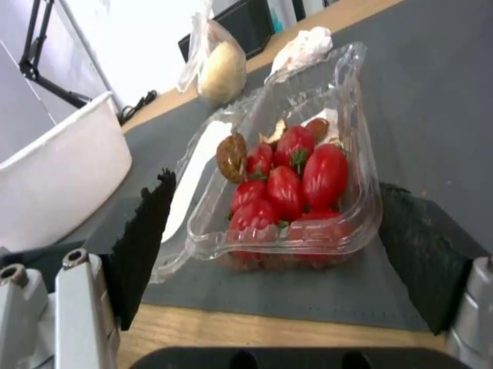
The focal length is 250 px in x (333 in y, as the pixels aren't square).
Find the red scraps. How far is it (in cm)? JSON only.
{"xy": [288, 184], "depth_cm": 15.4}
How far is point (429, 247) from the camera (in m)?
0.08
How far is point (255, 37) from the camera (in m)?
0.58
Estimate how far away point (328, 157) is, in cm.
15.0
